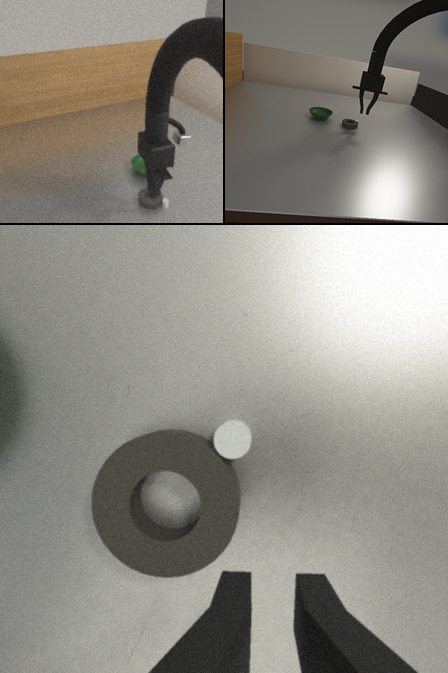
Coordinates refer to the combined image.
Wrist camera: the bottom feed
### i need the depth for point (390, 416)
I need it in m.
0.193 metres

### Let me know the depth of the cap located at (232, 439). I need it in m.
0.181 metres

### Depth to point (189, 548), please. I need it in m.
0.188 metres

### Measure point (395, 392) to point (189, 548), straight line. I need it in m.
0.120 metres

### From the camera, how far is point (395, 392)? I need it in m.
0.192 metres

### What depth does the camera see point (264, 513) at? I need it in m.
0.203 metres

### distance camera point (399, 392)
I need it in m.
0.192 metres

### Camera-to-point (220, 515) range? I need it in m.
0.185 metres

